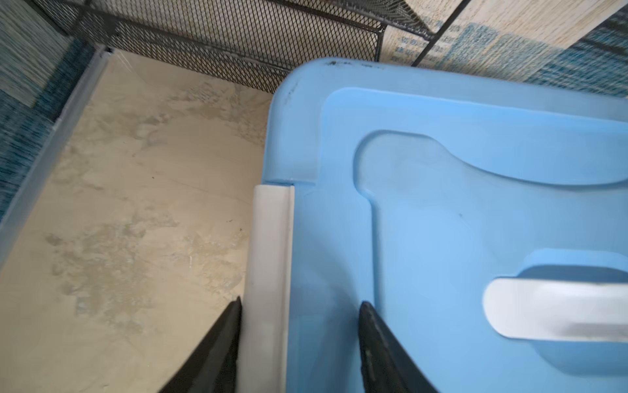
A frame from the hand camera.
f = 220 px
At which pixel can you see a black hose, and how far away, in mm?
I can't answer that: there isn't a black hose in the photo.

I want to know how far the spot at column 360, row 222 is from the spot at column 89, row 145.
Around 344 millimetres.

